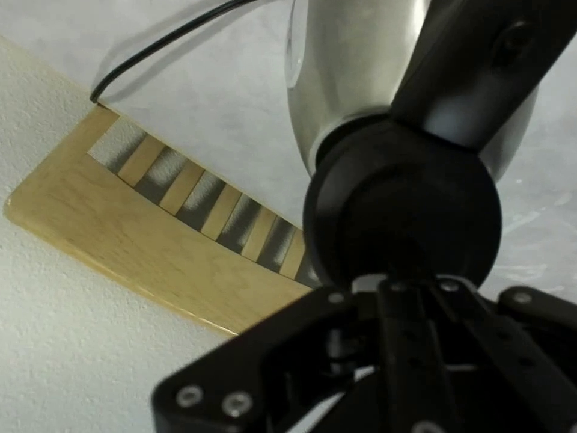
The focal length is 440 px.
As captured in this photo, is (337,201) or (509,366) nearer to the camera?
(509,366)

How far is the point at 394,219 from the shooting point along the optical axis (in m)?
0.159

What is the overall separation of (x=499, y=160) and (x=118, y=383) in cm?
51.0

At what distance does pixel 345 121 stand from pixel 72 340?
483 mm

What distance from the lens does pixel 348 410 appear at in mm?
84

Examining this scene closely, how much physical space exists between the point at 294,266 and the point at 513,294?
1.788 feet

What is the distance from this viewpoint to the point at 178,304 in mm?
571

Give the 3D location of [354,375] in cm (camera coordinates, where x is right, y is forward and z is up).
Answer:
(1.9, 12.3, -4.5)

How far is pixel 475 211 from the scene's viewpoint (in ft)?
0.526

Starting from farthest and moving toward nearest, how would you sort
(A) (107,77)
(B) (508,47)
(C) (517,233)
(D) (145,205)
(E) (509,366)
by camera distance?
(D) (145,205), (C) (517,233), (A) (107,77), (B) (508,47), (E) (509,366)

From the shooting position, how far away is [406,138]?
164mm

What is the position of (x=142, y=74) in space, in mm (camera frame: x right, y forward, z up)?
(-155, 484, 152)

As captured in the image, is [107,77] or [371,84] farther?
[107,77]

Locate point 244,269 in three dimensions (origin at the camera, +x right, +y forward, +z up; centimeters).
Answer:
(-6.1, 62.4, -7.5)

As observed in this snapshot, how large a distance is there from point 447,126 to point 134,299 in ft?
1.706

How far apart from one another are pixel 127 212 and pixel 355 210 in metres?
0.453

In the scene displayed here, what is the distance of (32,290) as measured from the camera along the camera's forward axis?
1.750 ft

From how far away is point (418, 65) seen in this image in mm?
161

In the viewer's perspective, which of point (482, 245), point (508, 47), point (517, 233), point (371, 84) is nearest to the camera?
point (508, 47)

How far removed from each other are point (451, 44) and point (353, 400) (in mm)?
119

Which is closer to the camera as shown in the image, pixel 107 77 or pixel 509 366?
pixel 509 366

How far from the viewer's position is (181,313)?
57.5 centimetres

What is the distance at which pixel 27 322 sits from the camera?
1.703ft
